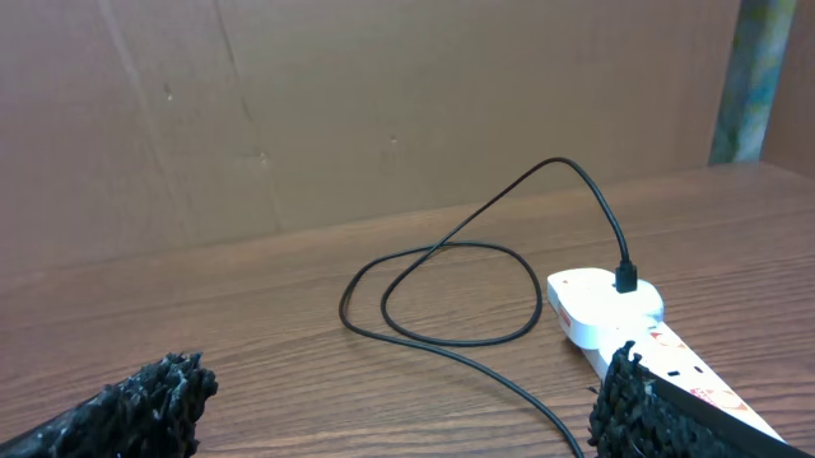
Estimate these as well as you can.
Give the distance from the end effector fingertips to the connector. (in mm)
256

